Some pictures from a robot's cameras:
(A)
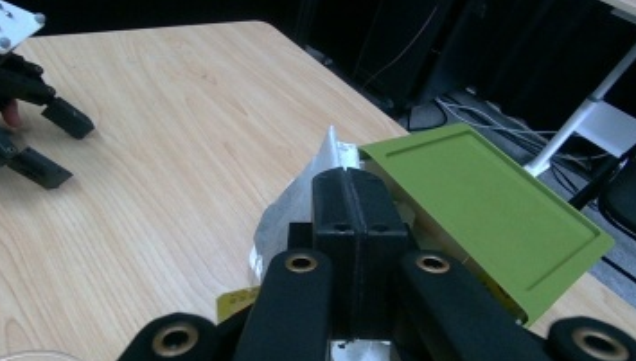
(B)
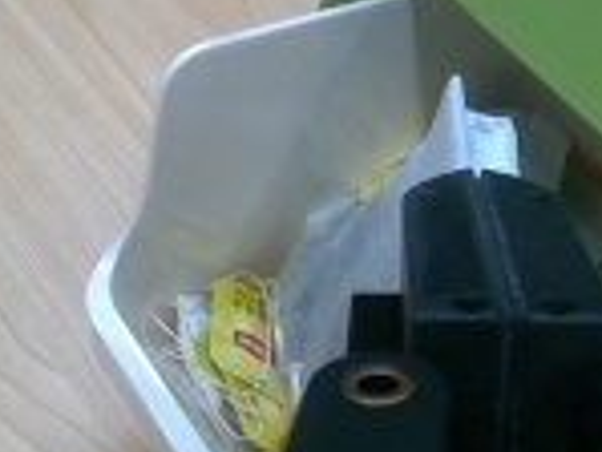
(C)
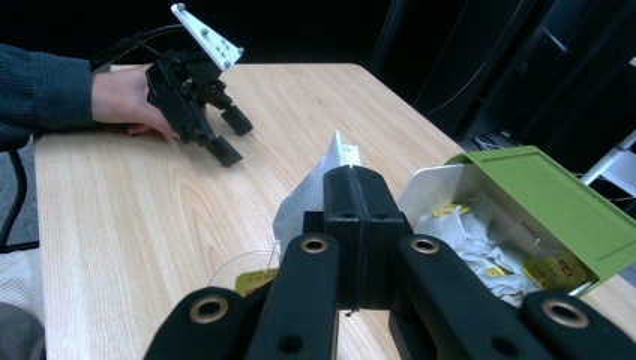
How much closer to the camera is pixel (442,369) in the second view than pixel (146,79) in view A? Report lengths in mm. 393 millimeters
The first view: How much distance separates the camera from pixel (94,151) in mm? approximately 366 millimeters
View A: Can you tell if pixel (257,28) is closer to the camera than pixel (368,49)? yes
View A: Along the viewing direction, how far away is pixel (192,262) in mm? approximately 308 millimeters
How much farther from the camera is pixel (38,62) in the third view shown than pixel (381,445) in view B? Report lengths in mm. 255 millimeters
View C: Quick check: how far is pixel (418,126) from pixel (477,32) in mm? approximately 1095 millimeters
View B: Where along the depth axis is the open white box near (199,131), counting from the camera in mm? approximately 192 millimeters
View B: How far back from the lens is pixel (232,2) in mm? approximately 381 millimeters
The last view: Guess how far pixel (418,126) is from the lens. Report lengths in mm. approximately 619 millimeters
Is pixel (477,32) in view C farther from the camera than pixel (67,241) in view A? yes
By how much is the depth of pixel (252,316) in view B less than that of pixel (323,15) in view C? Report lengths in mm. 1034 millimeters
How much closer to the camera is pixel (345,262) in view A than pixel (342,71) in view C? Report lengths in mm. 642 millimeters
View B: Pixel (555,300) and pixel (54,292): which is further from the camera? pixel (54,292)
